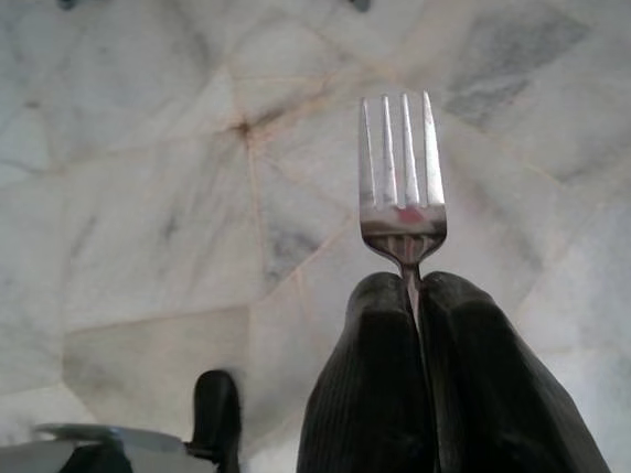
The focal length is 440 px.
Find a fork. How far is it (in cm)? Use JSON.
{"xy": [404, 223], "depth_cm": 11.7}
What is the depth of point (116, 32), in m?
0.914
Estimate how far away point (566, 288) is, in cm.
64.9
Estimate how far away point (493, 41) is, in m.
0.760
